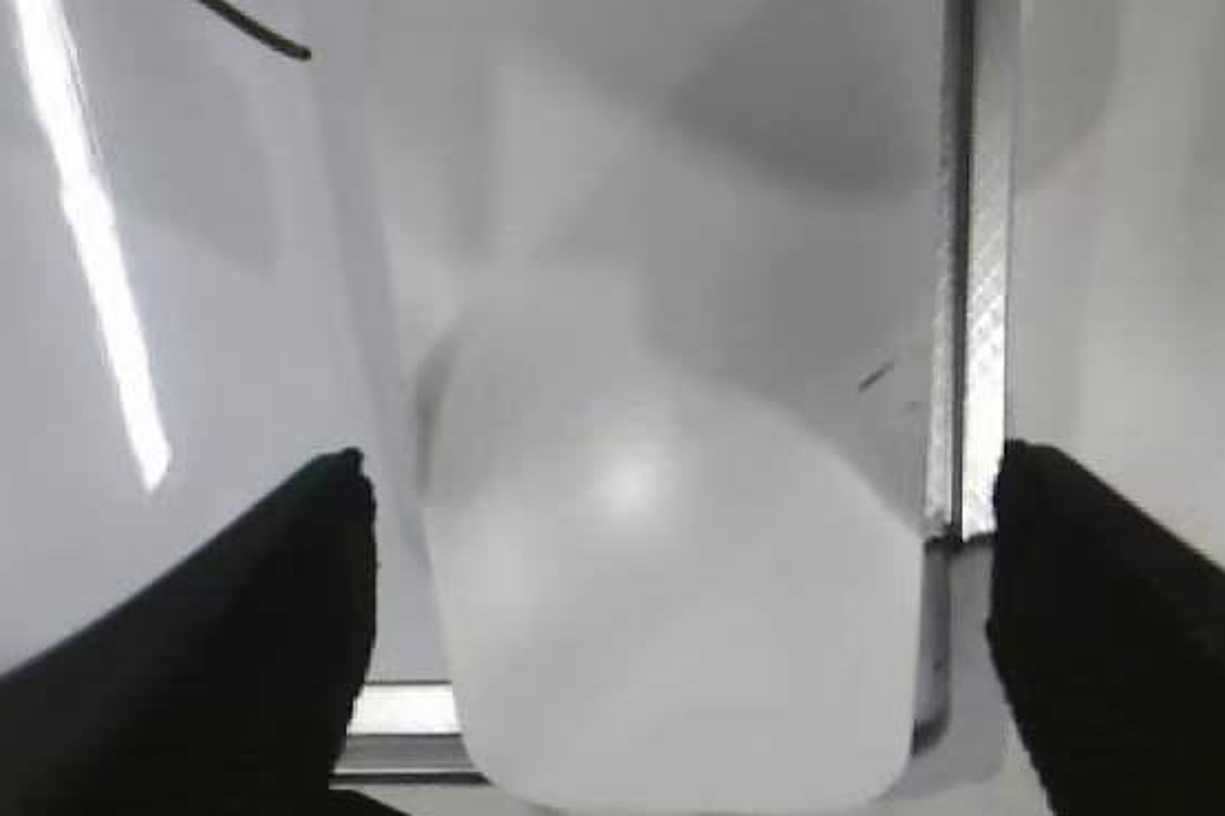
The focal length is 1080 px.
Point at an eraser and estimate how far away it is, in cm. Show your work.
Location: (663, 243)
Endpoints: (400, 324), (932, 302)
Size in the image = √((932 − 400)² + (324 − 302)²) = 532 px
True size ≈ 6.1 cm
Distance = focal length × true size ÷ size in the image = 1080 × 6.1 ÷ 532 = 12.4 cm
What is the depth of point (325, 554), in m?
0.102
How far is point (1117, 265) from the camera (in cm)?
16.0
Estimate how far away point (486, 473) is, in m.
0.131
